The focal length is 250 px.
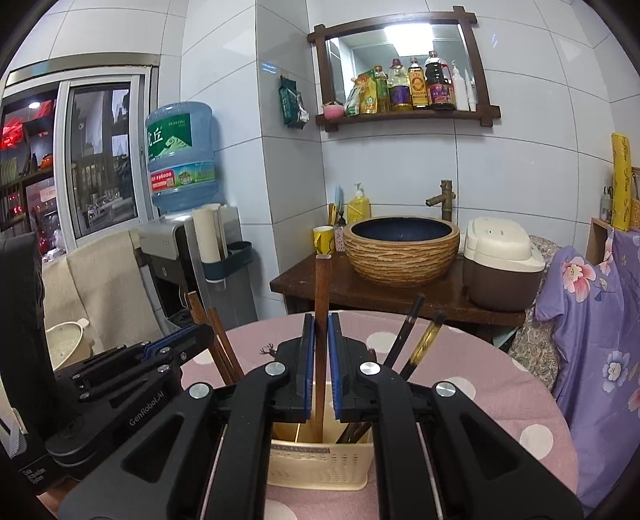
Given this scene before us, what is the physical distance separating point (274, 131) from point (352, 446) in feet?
2.828

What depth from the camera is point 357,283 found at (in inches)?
28.97

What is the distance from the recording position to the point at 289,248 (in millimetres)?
910

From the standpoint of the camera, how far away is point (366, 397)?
69 millimetres

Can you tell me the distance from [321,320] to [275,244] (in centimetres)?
74.1

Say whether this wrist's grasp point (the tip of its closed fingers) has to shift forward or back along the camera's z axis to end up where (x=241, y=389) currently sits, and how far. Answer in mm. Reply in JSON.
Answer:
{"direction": "back", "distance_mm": 61}

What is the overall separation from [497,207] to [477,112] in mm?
381

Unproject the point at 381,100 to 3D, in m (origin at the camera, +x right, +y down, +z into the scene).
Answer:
(0.231, -0.606, 0.781)

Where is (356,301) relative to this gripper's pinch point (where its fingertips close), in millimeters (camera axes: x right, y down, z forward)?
(96, 82, 536)

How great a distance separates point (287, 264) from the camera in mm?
901

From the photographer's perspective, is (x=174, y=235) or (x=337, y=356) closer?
(x=337, y=356)

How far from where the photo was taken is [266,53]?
0.638 m

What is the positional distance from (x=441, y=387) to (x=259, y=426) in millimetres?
57

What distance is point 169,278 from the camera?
747mm

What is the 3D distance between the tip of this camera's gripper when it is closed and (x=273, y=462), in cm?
17.0

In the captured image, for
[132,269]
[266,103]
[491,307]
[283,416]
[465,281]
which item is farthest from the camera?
[132,269]

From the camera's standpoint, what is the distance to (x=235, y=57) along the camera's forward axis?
0.635 m

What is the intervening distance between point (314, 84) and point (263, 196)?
0.628 m

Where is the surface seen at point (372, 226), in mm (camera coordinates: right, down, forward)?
(192, -118, 895)

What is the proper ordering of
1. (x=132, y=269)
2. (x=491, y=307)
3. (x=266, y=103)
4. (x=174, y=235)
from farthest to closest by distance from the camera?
(x=132, y=269) → (x=266, y=103) → (x=174, y=235) → (x=491, y=307)

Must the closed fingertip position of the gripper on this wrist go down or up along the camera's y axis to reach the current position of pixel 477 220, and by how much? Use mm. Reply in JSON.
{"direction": "up", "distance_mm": 146}

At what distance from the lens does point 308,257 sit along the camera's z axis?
1.010m

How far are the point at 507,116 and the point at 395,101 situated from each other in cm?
46.3

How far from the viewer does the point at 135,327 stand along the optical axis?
0.783 metres

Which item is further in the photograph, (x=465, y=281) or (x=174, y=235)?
(x=174, y=235)

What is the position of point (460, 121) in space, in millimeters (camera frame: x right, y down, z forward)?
(540, -533, 731)

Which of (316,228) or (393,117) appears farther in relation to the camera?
(316,228)
